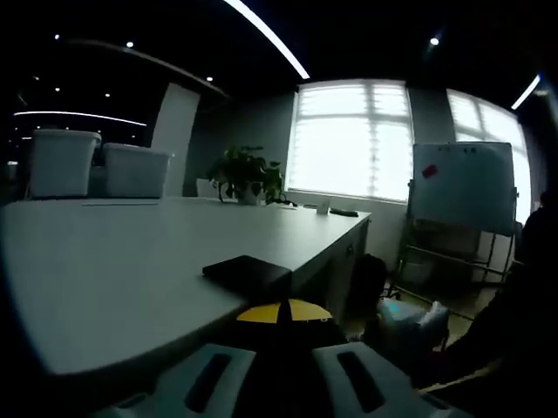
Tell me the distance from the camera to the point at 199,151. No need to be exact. About 3680 mm.
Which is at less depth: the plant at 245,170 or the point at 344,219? The point at 344,219.
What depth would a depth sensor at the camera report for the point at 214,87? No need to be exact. About 2585 mm.
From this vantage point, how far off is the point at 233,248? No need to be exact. About 199 mm.
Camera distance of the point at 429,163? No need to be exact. About 1049 mm.
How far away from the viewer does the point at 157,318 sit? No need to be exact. About 62 mm.
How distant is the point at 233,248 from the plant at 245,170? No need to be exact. About 778 mm.
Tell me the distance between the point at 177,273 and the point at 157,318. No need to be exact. About 56 mm.
